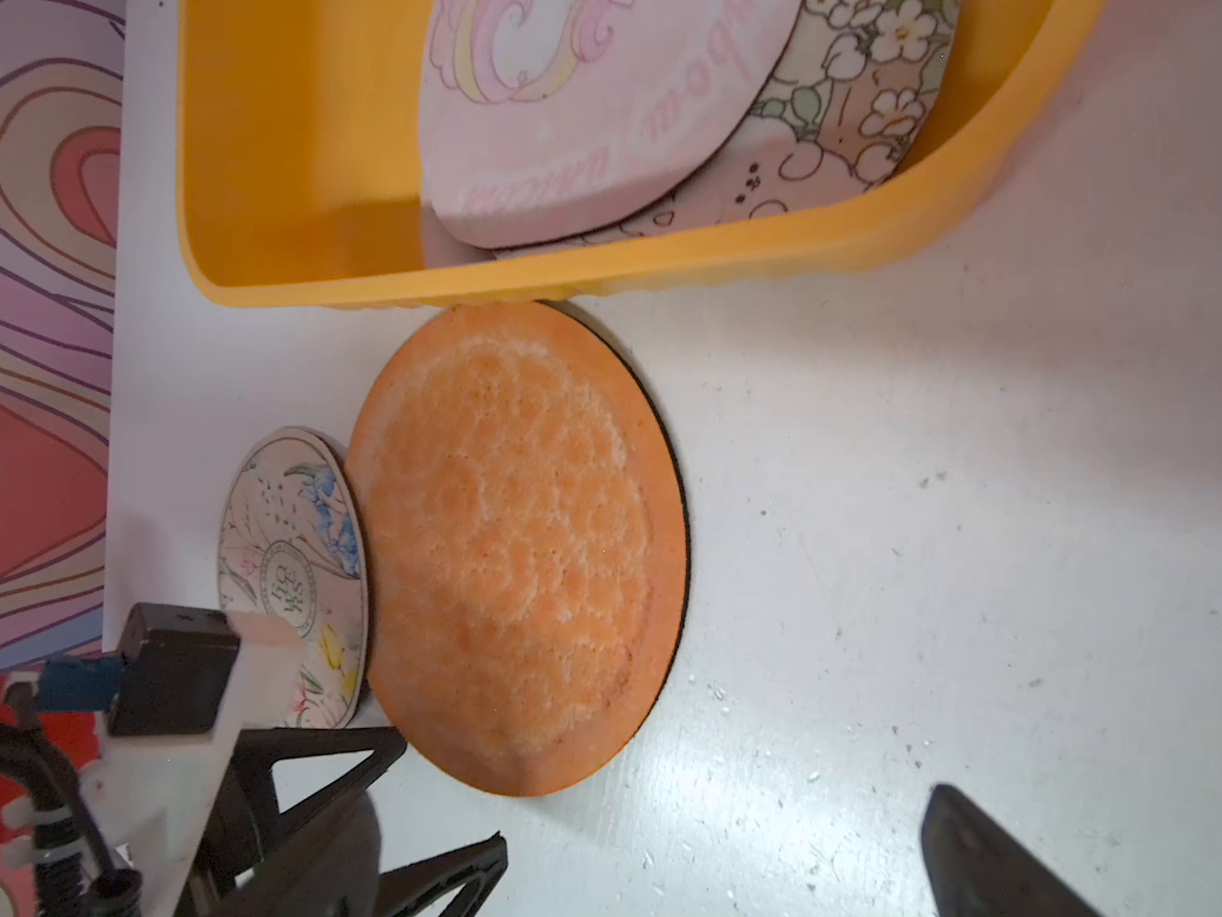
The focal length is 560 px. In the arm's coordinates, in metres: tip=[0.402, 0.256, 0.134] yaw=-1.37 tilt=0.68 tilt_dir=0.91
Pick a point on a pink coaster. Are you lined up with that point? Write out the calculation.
Pink coaster: pixel (578, 98)
Where the gripper would land if lowered straight down: (820, 667)
Error right in the picture ≈ -0.077 m
Error up in the picture ≈ 0.192 m
Picture right, in the arm's axes = (cos(yaw), sin(yaw)) = (cos(-1.37), sin(-1.37)) = (0.199, -0.980)
Picture up, in the arm's axes = (-sin(yaw), cos(yaw)) = (0.980, 0.199)
Move = error right × picture right + error up × picture up = -0.077 × (0.199, -0.980) + 0.192 × (0.980, 0.199) = (0.173, 0.114) m
New position = tip + move = (0.402, 0.256) + (0.173, 0.114) = (0.575, 0.370) m
Length of the move = √(0.173² + 0.114²) = 0.207 m
Lined up (within 0.02 m)? 0.207 ≥ 0.02, so no
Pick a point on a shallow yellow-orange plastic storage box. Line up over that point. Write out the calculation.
Shallow yellow-orange plastic storage box: pixel (300, 73)
Where the gripper would land if lowered straight down: (820, 667)
Error right in the picture ≈ -0.255 m
Error up in the picture ≈ 0.264 m
Picture right, in the arm's axes = (cos(yaw), sin(yaw)) = (cos(-1.37), sin(-1.37)) = (0.199, -0.980)
Picture up, in the arm's axes = (-sin(yaw), cos(yaw)) = (0.980, 0.199)
Move = error right × picture right + error up × picture up = -0.255 × (0.199, -0.980) + 0.264 × (0.980, 0.199) = (0.208, 0.302) m
New position = tip + move = (0.402, 0.256) + (0.208, 0.302) = (0.610, 0.558) m
Length of the move = √(0.208² + 0.302²) = 0.367 m
Lined up to begin with (within 0.02 m)? 0.367 ≥ 0.02, so no
